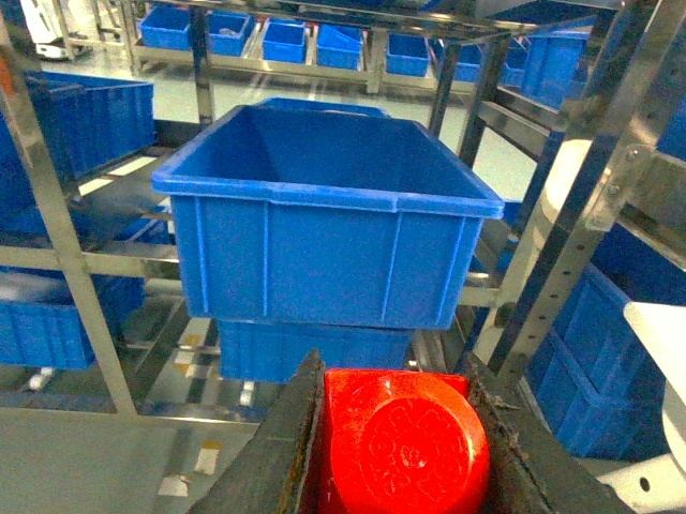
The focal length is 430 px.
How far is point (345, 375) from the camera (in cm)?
8.6
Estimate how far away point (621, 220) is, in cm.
61.9
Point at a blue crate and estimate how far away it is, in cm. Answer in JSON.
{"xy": [298, 230], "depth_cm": 43.9}
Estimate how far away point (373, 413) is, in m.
0.076
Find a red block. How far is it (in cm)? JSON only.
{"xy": [405, 447], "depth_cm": 7.1}
